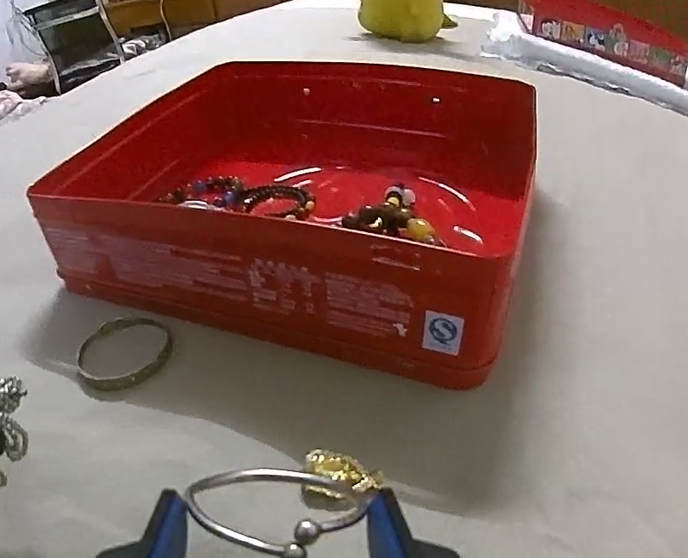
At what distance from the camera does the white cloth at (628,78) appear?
58.8 centimetres

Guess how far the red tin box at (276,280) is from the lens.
21.5 centimetres

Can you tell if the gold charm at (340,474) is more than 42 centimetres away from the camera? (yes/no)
no

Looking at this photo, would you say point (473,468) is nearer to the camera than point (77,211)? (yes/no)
yes

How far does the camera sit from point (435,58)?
64.2 centimetres

